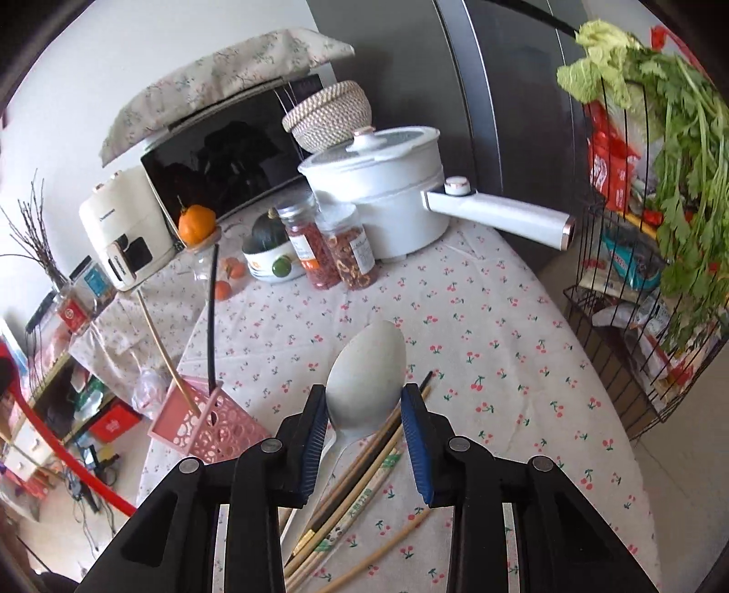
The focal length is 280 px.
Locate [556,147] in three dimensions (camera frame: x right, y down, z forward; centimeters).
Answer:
(49.3, -45.2, 50.2)

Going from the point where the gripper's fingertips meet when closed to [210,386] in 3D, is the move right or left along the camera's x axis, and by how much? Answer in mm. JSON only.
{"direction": "left", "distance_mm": 138}

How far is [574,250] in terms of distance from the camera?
74.3cm

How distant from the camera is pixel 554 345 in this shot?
10.09 inches

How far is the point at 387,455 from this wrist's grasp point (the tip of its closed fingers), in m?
0.136

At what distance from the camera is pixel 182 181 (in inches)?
18.04

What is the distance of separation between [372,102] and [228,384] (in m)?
0.797

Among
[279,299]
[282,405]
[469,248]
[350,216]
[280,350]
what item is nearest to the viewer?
[282,405]

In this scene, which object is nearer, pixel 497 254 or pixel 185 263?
pixel 497 254

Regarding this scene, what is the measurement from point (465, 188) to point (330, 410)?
1.084ft

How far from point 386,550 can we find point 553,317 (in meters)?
0.300

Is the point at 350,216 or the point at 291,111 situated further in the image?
the point at 291,111

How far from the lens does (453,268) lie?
0.393 metres

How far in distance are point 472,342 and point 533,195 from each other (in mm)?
498

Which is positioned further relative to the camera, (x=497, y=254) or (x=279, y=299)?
(x=279, y=299)

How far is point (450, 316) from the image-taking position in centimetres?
33.3

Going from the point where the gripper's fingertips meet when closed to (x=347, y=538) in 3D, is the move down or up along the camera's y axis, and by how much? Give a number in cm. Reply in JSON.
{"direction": "down", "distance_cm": 14.9}

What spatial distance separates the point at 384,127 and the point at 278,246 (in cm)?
51.6

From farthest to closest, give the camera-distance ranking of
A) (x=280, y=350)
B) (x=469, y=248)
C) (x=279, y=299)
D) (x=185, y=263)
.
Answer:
(x=185, y=263)
(x=279, y=299)
(x=469, y=248)
(x=280, y=350)

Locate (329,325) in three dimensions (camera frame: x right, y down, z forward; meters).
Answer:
(-0.052, 0.006, 0.383)

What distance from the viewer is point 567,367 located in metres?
0.232

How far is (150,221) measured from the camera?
519 millimetres

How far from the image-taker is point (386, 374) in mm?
113

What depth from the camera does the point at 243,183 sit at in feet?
1.776

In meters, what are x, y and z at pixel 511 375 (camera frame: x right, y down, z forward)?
(0.146, 0.054, 0.254)

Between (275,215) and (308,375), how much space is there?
0.302 meters

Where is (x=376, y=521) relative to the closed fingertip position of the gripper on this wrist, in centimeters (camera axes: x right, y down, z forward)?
(0.7, 13.2, 6.5)
